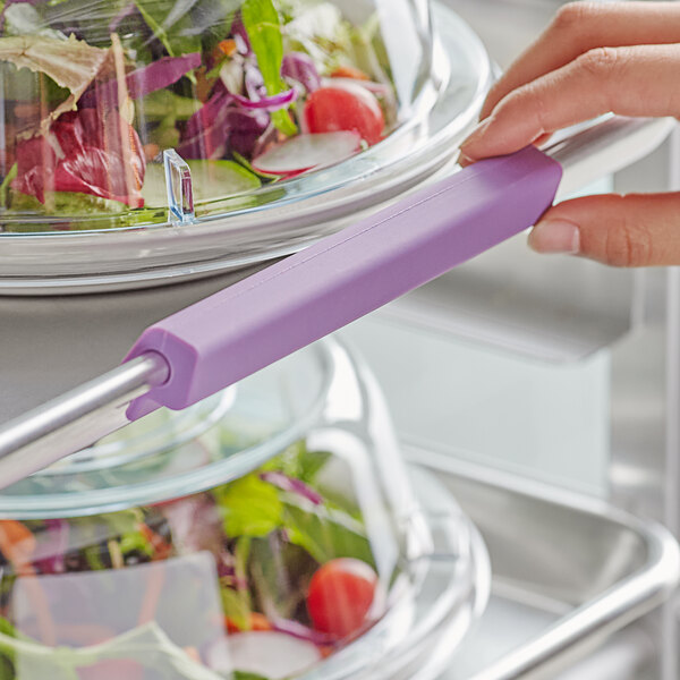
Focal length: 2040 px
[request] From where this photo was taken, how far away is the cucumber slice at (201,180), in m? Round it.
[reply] 0.61 m
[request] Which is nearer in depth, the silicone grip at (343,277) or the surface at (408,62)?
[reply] the silicone grip at (343,277)
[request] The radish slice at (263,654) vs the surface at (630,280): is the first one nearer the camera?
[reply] yep
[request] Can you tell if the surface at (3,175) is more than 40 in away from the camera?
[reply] nope
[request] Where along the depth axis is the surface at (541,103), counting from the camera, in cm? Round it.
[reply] 62 cm
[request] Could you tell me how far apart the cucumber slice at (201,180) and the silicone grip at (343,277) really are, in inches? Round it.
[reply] 3 in
